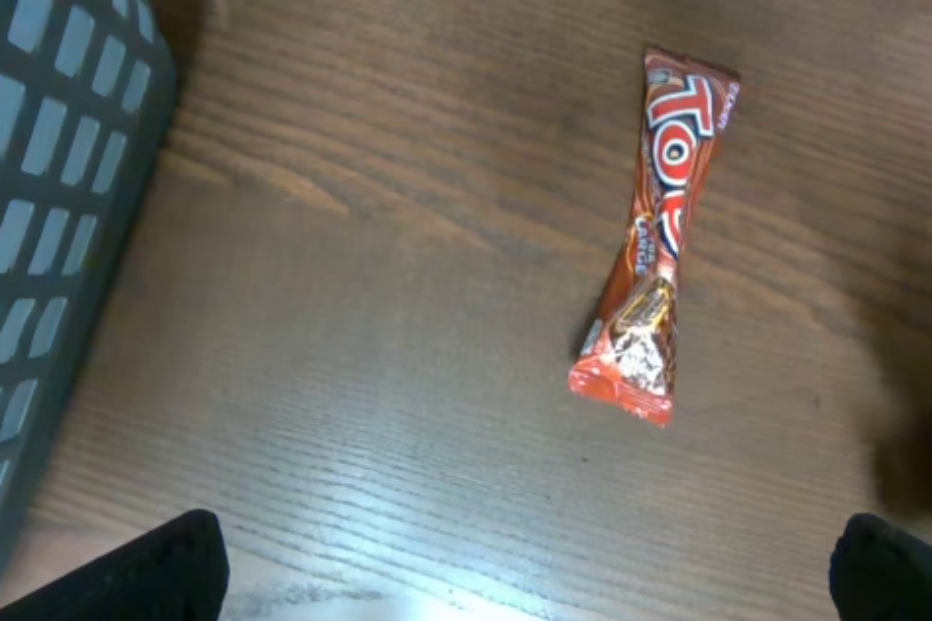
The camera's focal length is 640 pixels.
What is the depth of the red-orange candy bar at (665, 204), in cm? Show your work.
Physical size ≈ 17.2 cm
Edges: (617, 405), (699, 63)
Apparent size = sqrt((699 - 617)^2 + (405 - 63)^2) = 352 px
Depth = focal length * physical size / apparent size = 640 * 17.2 / 352 = 31.3 cm
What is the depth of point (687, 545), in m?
0.330
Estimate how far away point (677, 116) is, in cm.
30.3
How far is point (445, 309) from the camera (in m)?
0.323
